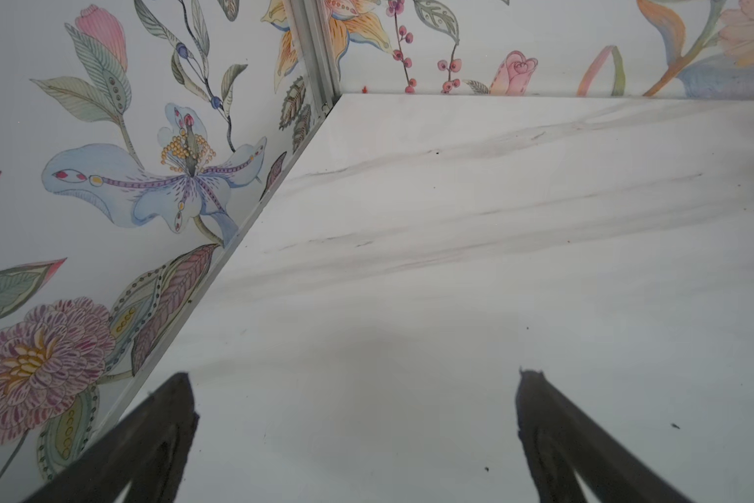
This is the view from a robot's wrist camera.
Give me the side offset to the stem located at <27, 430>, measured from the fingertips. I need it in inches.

9.1 in left, approximately.

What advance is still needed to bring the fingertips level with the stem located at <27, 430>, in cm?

7.8 cm.

